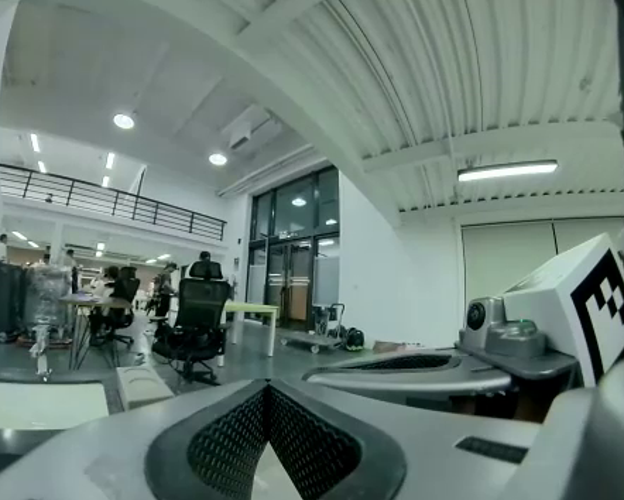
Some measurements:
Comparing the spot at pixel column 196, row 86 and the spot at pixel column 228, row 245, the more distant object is the spot at pixel column 228, row 245.
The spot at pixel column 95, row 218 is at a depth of 3.5 meters.
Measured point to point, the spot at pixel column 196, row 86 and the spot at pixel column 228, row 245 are 4.5 meters apart.
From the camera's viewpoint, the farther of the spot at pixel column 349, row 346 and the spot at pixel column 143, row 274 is the spot at pixel column 143, row 274.
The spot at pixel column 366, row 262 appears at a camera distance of 4.3 meters.
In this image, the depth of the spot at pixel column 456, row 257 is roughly 3.4 meters.
